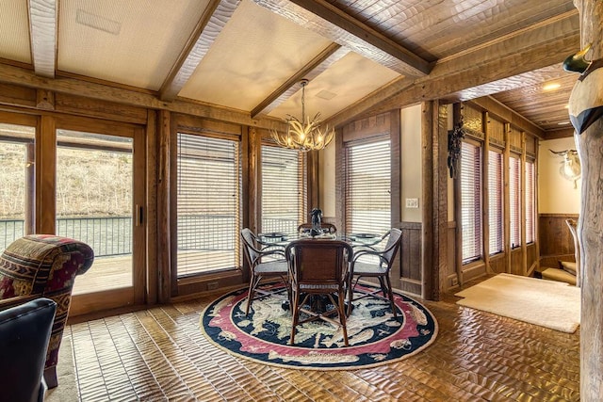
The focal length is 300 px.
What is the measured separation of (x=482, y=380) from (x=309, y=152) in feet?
12.8

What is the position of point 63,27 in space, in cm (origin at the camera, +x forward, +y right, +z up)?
(247, -198, 144)

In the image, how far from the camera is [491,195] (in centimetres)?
510

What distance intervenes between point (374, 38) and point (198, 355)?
319 centimetres

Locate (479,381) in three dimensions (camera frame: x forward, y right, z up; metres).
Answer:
(2.04, 1.22, -1.24)

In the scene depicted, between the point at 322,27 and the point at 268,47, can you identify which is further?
the point at 268,47

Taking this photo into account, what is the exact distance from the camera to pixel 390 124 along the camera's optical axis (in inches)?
165

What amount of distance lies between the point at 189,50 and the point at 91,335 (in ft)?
9.15

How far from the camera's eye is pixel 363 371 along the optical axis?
216 centimetres

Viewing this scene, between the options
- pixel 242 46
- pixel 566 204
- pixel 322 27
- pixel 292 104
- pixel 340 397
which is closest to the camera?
pixel 340 397

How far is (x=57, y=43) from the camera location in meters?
2.61

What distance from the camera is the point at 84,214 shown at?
3271mm

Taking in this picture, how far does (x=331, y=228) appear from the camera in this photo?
4.09 meters

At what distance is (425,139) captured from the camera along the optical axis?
3.75m

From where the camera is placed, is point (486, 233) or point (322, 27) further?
point (486, 233)

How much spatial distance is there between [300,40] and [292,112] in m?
1.68

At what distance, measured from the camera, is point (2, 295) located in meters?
1.79

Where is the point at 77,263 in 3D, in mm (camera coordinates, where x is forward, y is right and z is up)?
(1926, -1450, -403)

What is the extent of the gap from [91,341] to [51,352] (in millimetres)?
786

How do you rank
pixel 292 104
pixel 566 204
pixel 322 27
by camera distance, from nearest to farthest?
pixel 322 27, pixel 292 104, pixel 566 204

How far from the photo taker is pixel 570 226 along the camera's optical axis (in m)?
4.20

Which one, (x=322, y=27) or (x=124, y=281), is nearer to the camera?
(x=322, y=27)

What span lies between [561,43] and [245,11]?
2765mm
